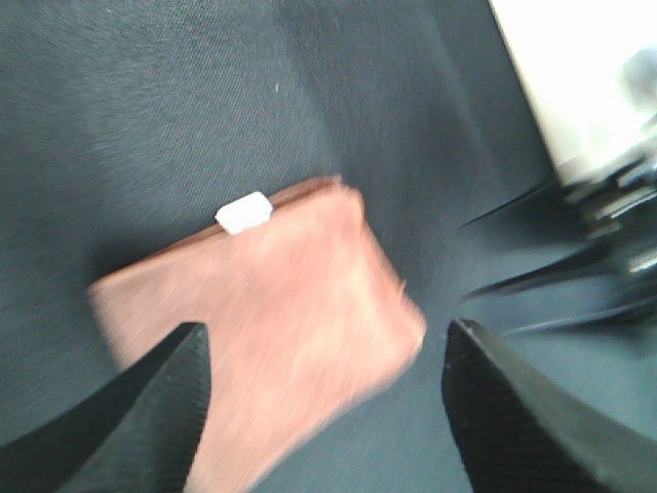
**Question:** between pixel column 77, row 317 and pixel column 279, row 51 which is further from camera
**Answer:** Pixel column 279, row 51

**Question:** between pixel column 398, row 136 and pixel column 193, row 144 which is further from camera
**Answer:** Pixel column 398, row 136

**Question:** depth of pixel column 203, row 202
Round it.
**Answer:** 32 cm

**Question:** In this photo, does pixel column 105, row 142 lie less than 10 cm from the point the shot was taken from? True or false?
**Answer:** False

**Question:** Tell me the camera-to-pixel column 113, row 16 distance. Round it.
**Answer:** 31 cm

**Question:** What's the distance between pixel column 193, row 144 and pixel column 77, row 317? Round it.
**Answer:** 12 cm

